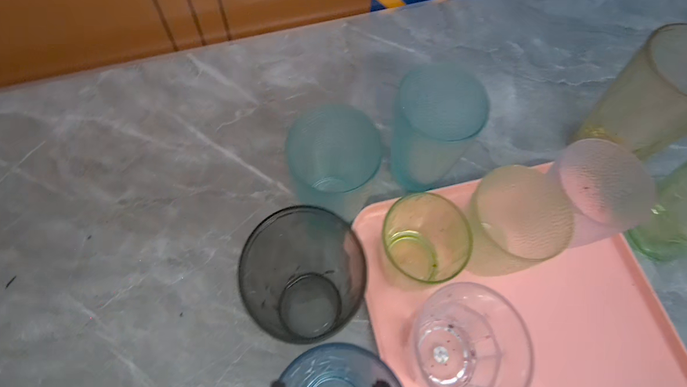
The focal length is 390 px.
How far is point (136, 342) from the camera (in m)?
0.359
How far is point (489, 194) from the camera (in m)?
0.315
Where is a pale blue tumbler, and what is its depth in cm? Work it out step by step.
Location: (443, 107)
Edge pixels: (394, 124), (477, 133)
Span in the image = √((477 − 394)² + (133 − 124)²) = 83 px
True span ≈ 6.9 cm
Depth = focal length × true span ÷ span in the image = 390 × 6.9 ÷ 83 = 32.4 cm
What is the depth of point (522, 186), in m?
0.318
